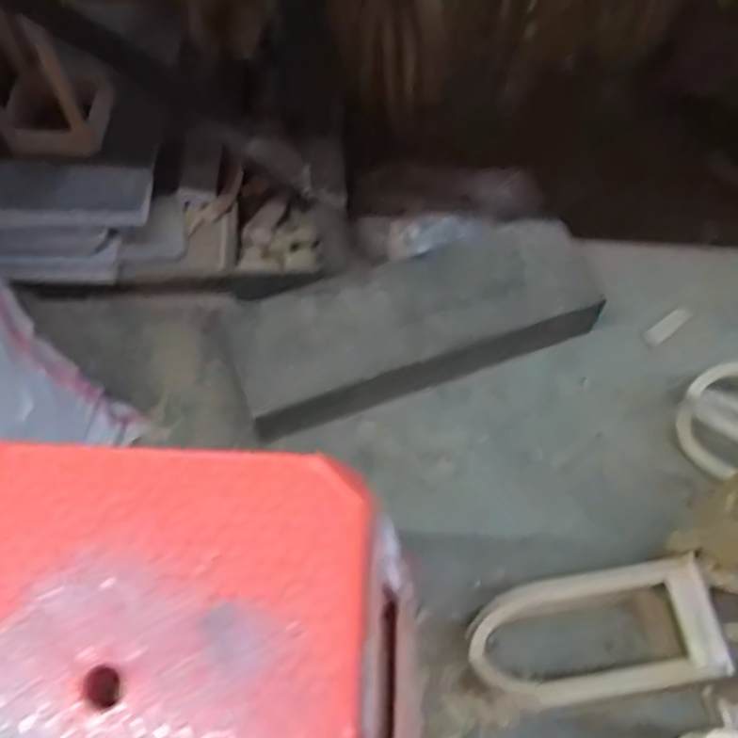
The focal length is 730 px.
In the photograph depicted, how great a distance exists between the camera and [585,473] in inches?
38.05

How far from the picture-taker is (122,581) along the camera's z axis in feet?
1.40

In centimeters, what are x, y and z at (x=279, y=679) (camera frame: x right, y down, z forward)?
(-4.9, 17.1, 40.1)

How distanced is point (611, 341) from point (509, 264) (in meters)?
0.19

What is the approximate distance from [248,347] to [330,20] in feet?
1.79

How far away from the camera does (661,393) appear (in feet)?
3.32

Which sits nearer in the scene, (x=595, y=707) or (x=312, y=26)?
(x=595, y=707)

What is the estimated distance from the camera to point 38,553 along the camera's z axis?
433mm

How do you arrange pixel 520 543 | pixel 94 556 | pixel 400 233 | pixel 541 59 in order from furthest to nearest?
pixel 541 59 > pixel 400 233 > pixel 520 543 > pixel 94 556

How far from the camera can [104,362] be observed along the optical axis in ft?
3.42

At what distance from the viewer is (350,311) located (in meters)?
0.97

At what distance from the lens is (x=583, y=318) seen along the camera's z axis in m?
1.00

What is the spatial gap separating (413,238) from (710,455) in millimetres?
504

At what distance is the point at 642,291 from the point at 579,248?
0.11 metres

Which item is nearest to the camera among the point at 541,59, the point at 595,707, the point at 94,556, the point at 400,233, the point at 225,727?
the point at 225,727

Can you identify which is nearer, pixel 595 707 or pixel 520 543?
pixel 595 707

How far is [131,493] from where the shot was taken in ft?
1.47

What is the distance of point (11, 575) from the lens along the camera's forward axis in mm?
430

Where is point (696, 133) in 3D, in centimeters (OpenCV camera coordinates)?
(50.8, -36.6, 113.3)

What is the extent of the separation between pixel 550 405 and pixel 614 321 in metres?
0.17

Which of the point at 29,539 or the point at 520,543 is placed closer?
the point at 29,539

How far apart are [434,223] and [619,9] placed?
1.791 ft

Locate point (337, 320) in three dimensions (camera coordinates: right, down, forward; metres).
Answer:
(-0.042, -0.064, 0.963)
